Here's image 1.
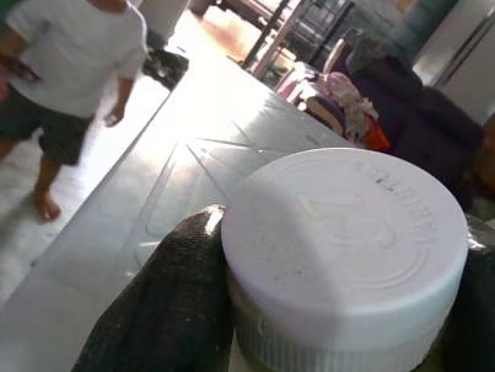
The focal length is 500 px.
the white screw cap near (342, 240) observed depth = 2.7 in
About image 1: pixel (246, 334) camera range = 2.8 in
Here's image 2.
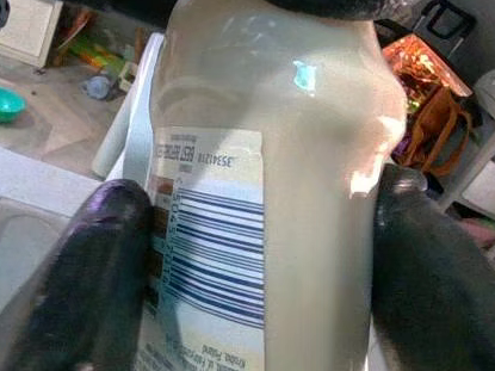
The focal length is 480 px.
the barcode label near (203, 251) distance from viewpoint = 3.0 in
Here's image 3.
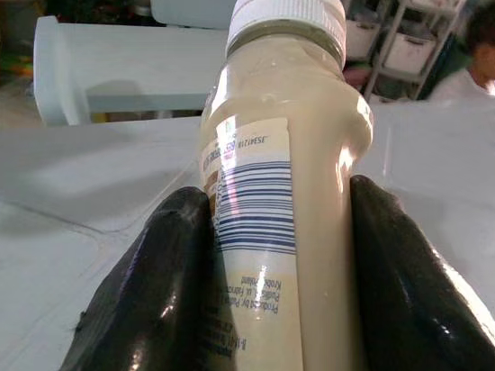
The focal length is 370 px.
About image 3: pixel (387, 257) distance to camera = 2.6 in
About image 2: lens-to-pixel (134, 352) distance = 3.2 in
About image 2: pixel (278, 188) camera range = 2.8 in
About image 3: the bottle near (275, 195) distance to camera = 2.9 in
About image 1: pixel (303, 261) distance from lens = 2.6 in
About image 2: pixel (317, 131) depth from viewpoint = 2.7 in
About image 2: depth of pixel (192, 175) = 3.1 in
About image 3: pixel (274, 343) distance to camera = 2.6 in
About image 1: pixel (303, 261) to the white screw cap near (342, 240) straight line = 0.3 in
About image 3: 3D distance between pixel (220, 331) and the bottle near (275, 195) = 1.1 in
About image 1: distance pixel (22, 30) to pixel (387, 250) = 49.1 in
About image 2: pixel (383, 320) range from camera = 3.3 in
